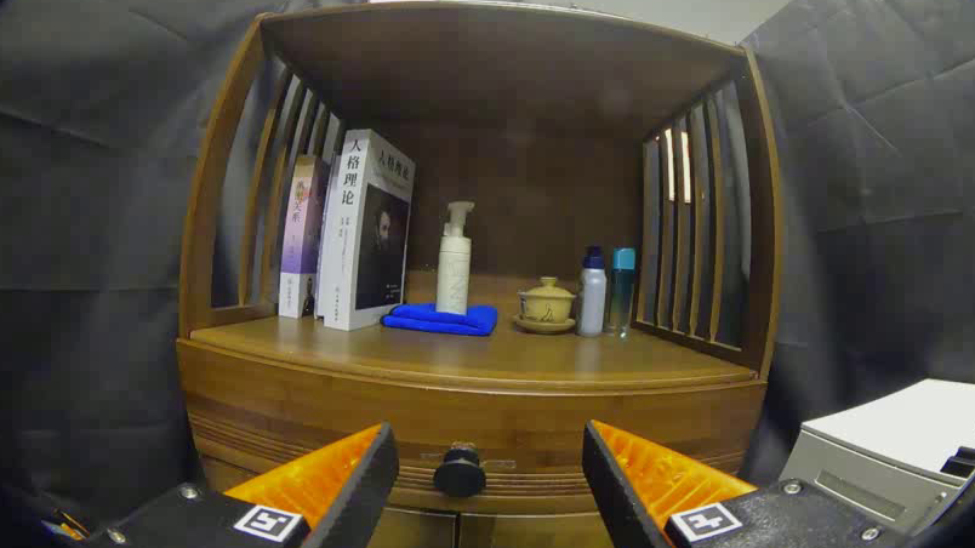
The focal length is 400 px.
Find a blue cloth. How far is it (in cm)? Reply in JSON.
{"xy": [439, 319], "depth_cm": 58.1}
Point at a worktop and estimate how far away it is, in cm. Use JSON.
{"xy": [478, 357], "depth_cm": 42.5}
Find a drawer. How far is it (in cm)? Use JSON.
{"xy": [478, 427], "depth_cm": 33.0}
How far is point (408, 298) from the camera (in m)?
0.750
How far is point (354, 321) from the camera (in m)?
0.519
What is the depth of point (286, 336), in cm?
42.0
